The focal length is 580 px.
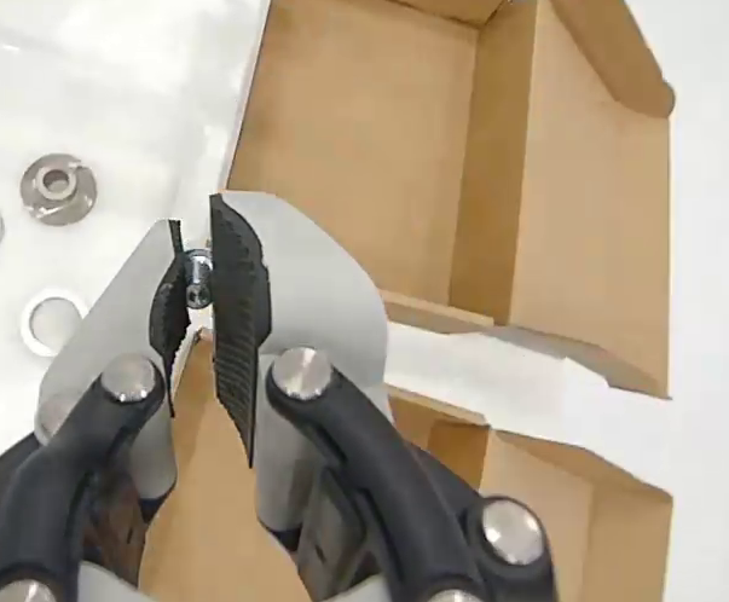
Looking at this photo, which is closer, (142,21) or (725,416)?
(142,21)

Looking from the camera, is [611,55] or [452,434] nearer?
[452,434]

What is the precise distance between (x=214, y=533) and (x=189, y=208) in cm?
24.1

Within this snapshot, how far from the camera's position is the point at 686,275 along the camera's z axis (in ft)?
5.22

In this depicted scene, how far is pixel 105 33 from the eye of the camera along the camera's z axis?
43.5 centimetres

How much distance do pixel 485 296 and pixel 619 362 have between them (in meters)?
0.11

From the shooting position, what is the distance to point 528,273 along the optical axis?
48.1 cm

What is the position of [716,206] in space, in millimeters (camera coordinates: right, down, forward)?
(913, -252, 1675)

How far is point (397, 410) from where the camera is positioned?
475mm

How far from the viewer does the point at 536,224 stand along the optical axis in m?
0.49

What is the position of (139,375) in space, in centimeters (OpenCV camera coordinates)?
(-3.4, 1.2, 8.4)

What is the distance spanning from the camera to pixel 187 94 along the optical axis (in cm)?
45.3

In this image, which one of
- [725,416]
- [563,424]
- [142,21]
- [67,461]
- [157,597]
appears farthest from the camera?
[725,416]

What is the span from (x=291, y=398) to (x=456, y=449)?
0.39m

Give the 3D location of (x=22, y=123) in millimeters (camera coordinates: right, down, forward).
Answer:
(-269, -136, 399)

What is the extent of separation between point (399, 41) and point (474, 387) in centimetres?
31.8

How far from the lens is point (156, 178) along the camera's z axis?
43.4 centimetres

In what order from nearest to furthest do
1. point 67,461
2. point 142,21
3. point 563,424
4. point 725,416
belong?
point 67,461 < point 142,21 < point 563,424 < point 725,416

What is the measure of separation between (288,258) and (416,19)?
51.6cm

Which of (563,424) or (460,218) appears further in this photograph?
(563,424)

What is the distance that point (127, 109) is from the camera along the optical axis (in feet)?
1.42

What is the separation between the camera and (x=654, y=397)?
1.952 ft

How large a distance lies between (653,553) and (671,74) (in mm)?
1537
